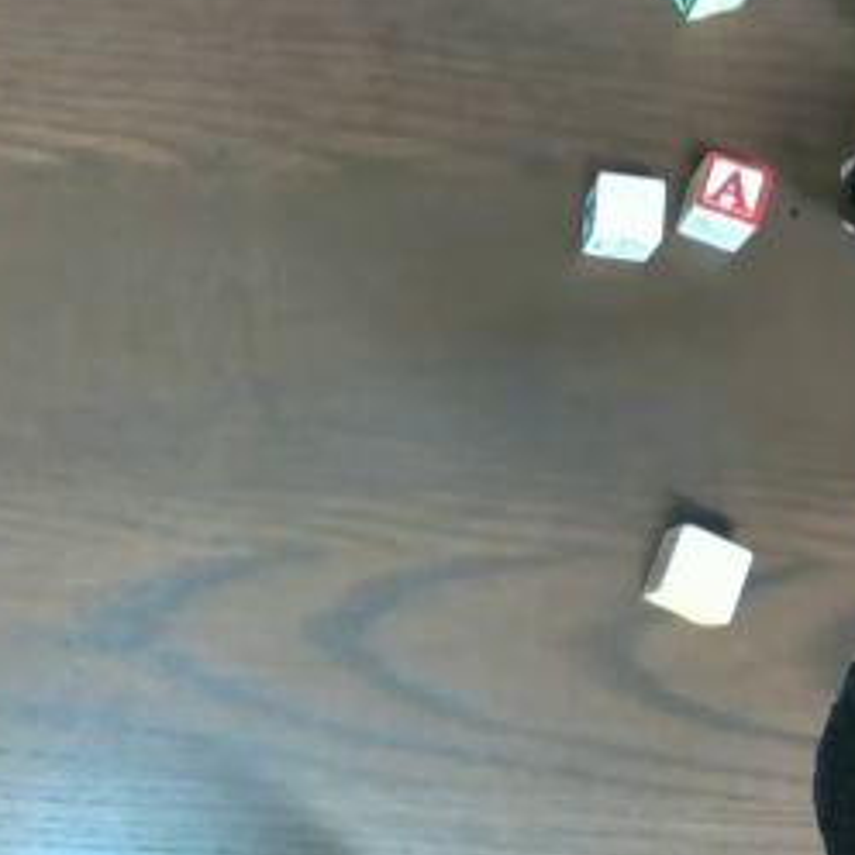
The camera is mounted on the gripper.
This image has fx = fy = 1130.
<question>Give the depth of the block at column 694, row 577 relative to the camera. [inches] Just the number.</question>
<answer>18</answer>
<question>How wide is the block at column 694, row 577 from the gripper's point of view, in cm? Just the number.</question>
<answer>4</answer>
